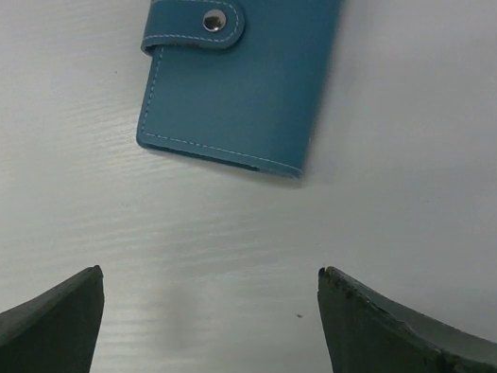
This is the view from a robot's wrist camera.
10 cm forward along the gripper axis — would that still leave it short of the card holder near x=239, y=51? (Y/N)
N.
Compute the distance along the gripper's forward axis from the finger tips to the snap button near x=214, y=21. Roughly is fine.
9 cm.
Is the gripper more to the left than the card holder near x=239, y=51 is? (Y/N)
Y.
